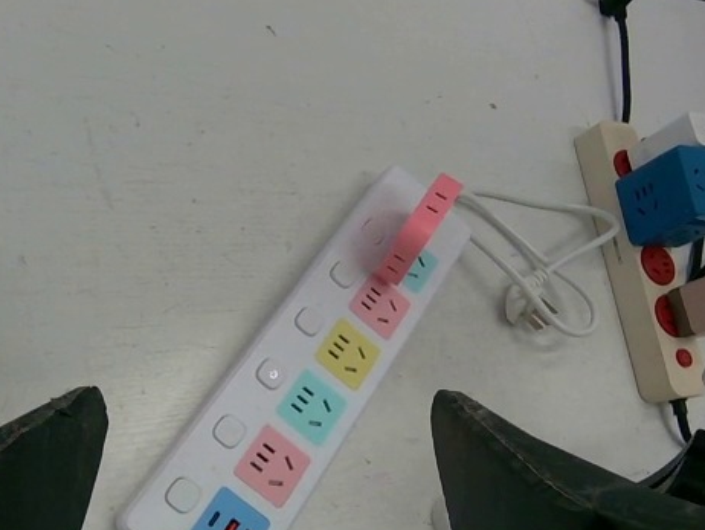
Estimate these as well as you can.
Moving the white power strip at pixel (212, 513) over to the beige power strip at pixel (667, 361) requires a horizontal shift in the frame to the right.
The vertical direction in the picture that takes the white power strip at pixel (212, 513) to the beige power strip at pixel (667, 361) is up.
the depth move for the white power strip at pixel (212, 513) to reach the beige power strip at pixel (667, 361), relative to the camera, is farther
